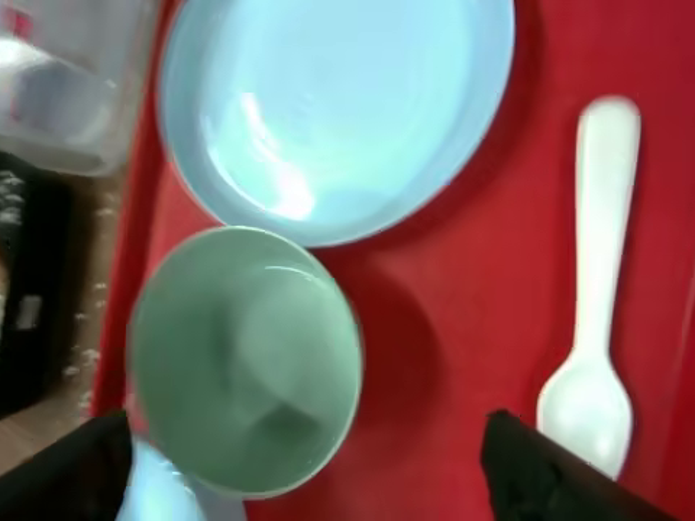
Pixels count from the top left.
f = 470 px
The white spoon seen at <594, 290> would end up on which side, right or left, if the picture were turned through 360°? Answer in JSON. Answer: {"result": "right"}
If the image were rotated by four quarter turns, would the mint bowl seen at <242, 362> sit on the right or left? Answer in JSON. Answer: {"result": "left"}
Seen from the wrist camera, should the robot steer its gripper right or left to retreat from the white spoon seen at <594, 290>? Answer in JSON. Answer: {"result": "left"}
